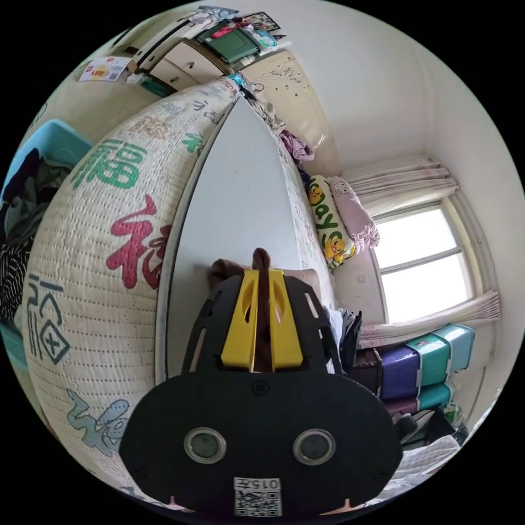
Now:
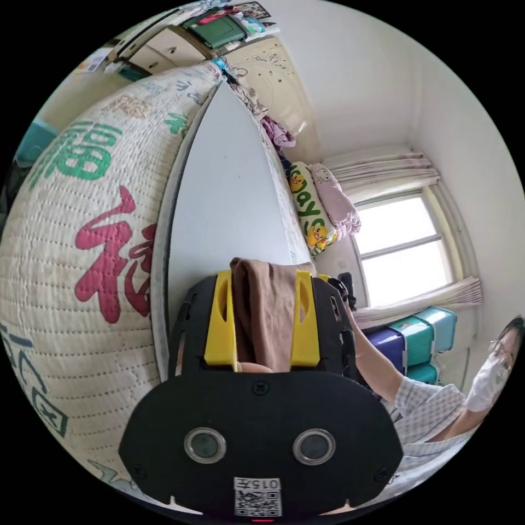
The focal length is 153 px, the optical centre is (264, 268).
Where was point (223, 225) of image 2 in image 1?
[228, 229]
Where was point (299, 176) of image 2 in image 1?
[318, 189]
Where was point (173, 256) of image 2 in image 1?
[181, 249]
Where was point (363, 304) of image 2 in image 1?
[381, 320]
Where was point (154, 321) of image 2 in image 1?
[160, 294]
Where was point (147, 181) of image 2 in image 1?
[166, 192]
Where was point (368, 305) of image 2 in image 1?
[386, 321]
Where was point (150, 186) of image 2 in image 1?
[169, 196]
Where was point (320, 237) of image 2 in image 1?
[337, 249]
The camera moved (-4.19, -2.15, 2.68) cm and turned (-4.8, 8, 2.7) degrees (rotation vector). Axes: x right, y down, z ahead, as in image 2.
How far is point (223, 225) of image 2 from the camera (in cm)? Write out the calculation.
In image 1: (228, 229)
Lens distortion: small
Corrected for the turn = (228, 229) rotated by (4.8, -8, -2.7) degrees = (201, 215)
Parallax in x = 201 − 223 = -22 px
Pixels from centre = 201 − 264 = -63 px
Depth = (focal length × move right − pixels from centre × move ahead) / parallax = (153 × (-4.19) − (-63) × 2.68) / (-22) = (-641.07 − (-168.84)) / (-22) = -472.23 / (-22) = 21.5 cm
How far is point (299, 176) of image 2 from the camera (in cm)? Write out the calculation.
In image 1: (318, 189)
Lens distortion: too large to triangulate
Depth ≈ 145.7 cm
